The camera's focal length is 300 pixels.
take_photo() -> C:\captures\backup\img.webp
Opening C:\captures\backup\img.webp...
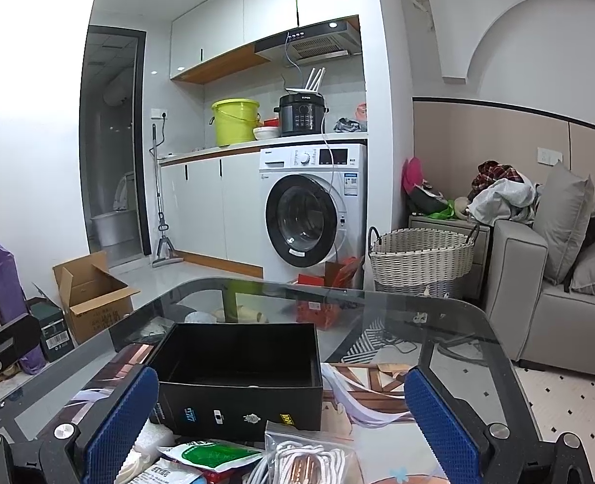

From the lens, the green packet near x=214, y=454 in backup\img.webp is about 0.2 m away.
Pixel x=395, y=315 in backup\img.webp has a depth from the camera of 0.6 m.
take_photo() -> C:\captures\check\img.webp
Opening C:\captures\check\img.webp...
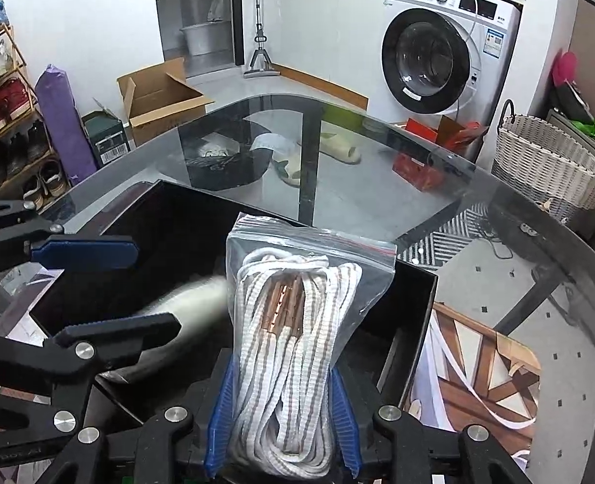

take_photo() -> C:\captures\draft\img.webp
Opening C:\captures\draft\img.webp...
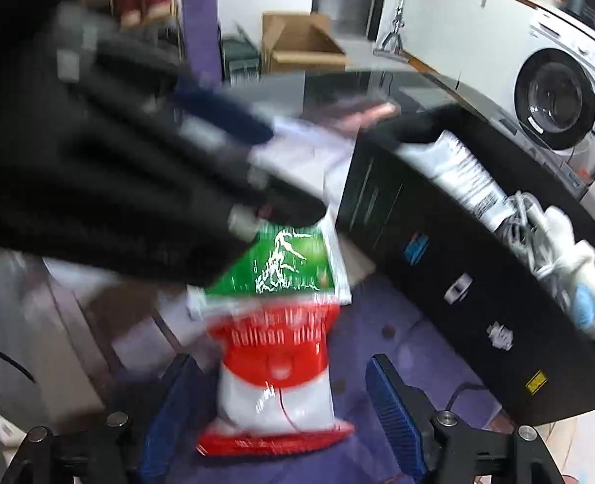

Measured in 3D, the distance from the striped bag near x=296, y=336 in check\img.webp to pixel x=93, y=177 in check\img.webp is 0.4 m.
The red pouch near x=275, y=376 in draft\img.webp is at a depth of 0.1 m.
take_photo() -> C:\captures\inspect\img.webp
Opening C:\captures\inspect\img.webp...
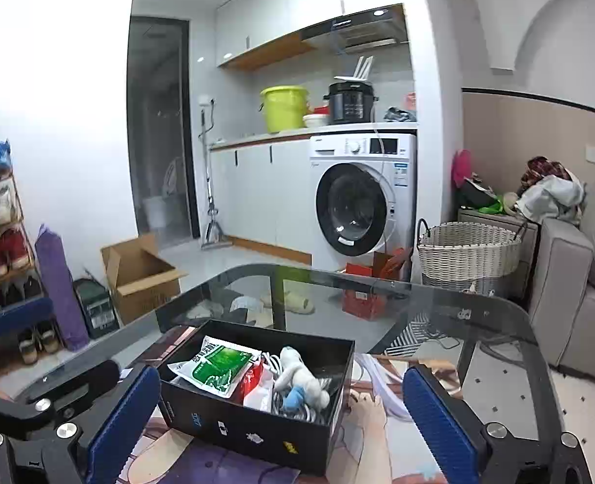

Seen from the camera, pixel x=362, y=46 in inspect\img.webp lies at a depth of 1.8 m.
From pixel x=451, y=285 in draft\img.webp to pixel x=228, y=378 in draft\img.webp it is 0.1 m.
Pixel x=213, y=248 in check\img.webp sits 0.2 m from the camera.
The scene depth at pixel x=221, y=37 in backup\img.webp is 1.9 m.
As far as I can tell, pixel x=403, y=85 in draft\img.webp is 0.4 m from the camera.
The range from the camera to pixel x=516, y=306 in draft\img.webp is 0.1 m.
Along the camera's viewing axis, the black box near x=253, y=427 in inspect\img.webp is 0.2 m out.
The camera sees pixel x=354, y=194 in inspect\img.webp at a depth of 1.6 m.
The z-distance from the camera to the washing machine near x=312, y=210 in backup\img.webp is 1.6 m.
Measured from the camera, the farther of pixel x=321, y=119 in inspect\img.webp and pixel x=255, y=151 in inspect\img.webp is pixel x=255, y=151 in inspect\img.webp.
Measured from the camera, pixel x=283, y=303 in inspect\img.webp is 0.8 m away.
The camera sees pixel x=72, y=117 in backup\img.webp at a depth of 1.2 m.
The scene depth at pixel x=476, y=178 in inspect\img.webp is 1.4 m.
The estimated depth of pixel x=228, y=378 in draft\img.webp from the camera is 0.1 m.
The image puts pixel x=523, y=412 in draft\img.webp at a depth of 0.1 m.
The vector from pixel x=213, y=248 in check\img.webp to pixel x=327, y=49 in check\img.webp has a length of 1.8 m.
